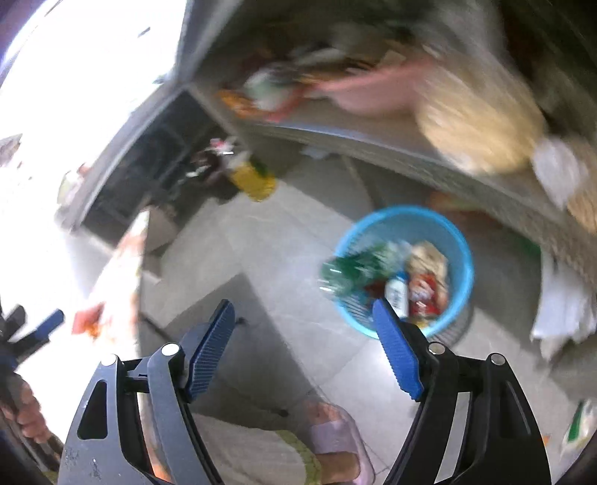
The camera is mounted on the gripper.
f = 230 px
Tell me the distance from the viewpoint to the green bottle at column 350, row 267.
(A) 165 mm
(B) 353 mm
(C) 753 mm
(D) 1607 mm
(B)

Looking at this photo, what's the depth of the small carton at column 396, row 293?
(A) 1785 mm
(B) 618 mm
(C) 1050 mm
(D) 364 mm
(D)

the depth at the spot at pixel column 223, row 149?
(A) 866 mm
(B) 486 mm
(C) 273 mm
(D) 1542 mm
(A)

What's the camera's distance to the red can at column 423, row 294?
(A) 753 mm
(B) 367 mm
(B)

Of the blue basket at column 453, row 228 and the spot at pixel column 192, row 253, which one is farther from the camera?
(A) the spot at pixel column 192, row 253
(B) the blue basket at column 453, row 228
(A)

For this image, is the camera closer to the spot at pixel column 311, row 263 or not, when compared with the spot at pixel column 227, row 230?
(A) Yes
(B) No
(A)

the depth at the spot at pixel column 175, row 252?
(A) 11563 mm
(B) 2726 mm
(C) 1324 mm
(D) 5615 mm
(C)

